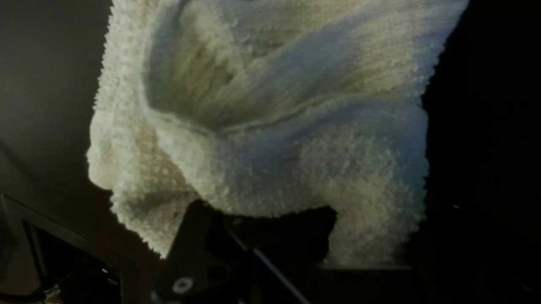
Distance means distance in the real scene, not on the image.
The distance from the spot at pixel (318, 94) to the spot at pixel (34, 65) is 18.4 centimeters.
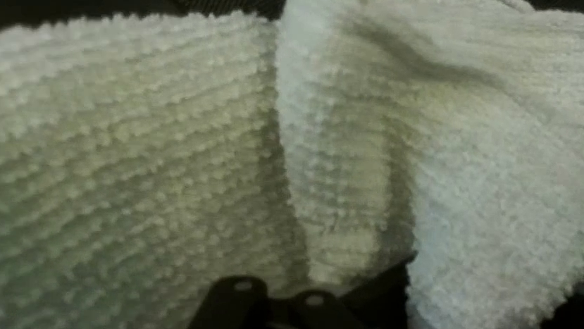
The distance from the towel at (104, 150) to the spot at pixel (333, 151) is 5.5 centimeters.
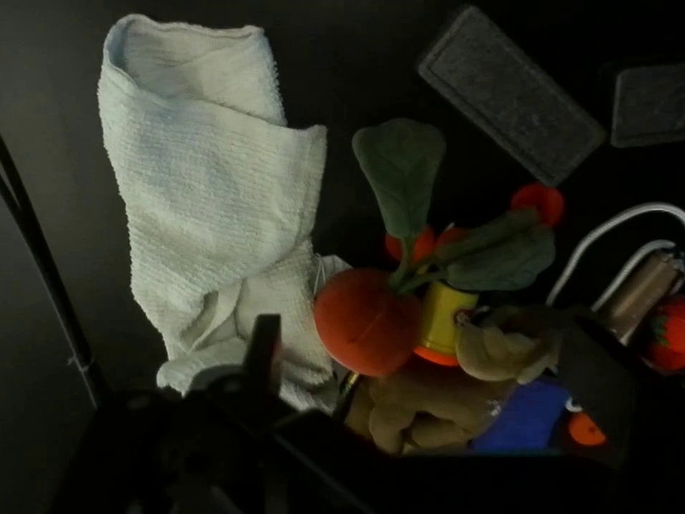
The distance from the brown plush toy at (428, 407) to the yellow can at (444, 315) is 7.5 centimeters.
